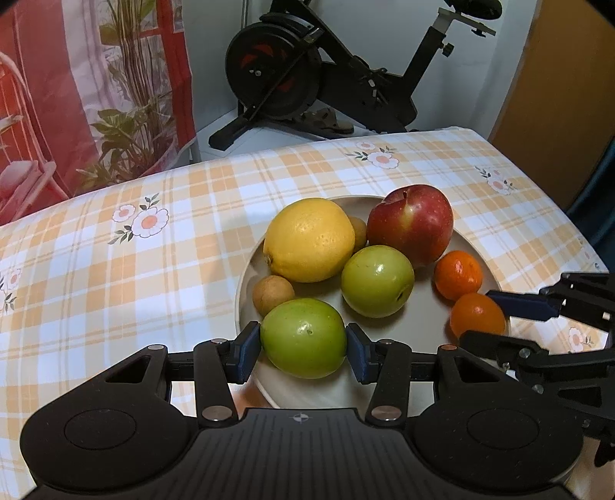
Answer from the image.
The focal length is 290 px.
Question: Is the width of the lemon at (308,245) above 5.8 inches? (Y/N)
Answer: N

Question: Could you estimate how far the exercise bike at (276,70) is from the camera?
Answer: About 97.7 centimeters

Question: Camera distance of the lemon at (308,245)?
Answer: About 17.3 centimeters

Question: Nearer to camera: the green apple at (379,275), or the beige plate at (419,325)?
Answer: The green apple

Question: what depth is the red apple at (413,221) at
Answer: About 17.8 centimeters

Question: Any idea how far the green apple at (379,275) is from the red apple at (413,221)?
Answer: About 4.6 centimeters

